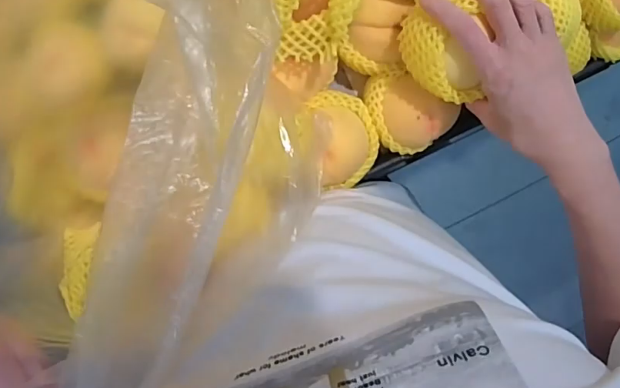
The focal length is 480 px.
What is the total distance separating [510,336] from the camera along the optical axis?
0.690 ft

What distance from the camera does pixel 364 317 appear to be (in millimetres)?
252

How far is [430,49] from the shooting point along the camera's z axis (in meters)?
0.34

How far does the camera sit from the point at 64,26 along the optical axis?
389mm

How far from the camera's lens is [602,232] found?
31.0 cm

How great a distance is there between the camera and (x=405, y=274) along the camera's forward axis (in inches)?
11.64

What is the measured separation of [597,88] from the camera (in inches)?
53.94

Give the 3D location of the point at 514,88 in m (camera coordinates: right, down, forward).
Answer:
(0.148, -0.077, 0.317)

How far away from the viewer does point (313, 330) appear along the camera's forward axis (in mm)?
255

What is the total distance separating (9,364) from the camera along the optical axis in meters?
0.15
